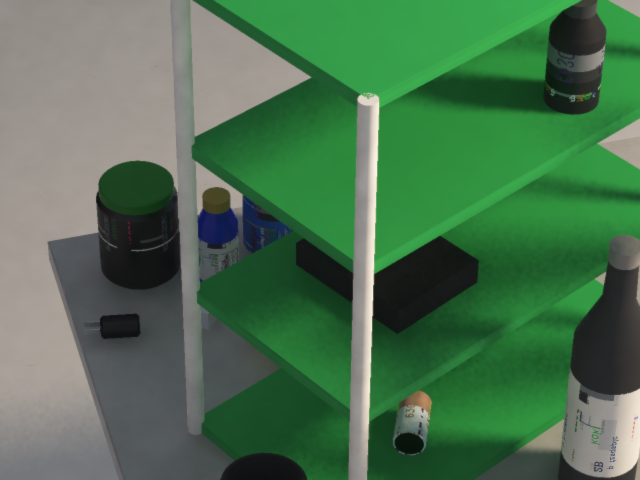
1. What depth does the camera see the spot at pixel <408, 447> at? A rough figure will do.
Estimated at 2.2 m.
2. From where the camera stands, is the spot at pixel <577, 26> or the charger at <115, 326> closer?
Closer: the spot at pixel <577, 26>
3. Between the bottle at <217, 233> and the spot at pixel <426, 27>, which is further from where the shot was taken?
The bottle at <217, 233> is the more distant one.
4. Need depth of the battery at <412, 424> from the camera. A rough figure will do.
Depth: 2.1 m.
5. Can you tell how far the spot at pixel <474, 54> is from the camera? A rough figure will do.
It's 1.8 m away.
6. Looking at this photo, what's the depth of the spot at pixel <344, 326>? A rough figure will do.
It's roughly 2.0 m from the lens.
